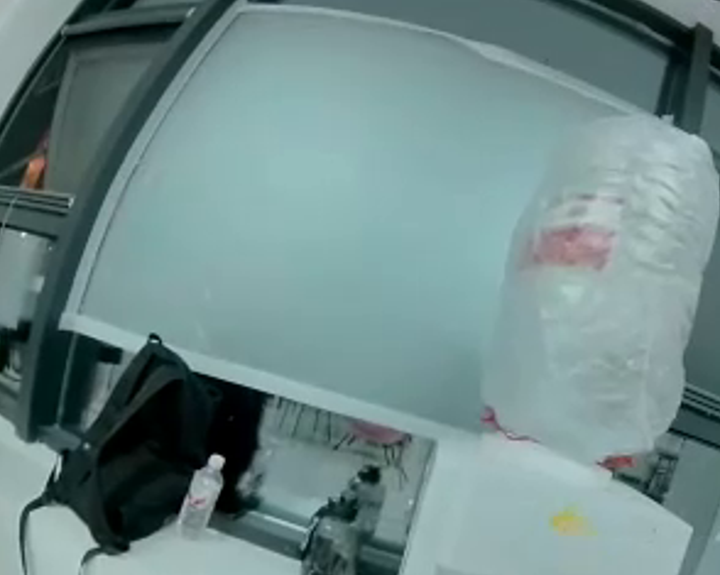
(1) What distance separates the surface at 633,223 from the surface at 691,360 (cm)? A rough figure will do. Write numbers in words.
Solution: ninety-eight centimetres
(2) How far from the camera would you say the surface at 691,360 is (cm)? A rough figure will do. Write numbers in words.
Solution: eighty-nine centimetres
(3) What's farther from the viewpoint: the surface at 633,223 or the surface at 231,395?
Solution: the surface at 231,395
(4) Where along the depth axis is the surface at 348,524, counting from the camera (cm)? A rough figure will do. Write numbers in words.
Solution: seventy-six centimetres
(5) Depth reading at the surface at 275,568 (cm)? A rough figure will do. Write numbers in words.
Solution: eighty-one centimetres
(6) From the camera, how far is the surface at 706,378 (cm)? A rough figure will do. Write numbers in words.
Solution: eighty-seven centimetres
